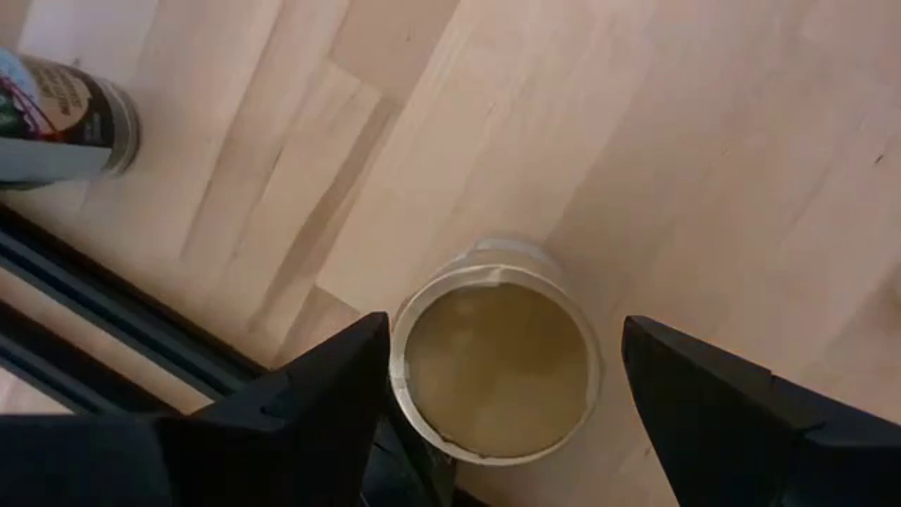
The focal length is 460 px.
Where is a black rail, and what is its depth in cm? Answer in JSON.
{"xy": [99, 304], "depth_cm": 24.6}
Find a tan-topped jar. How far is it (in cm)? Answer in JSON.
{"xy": [494, 369], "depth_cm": 12.1}
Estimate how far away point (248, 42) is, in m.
0.232
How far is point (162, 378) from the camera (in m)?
0.265
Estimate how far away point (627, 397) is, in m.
0.232
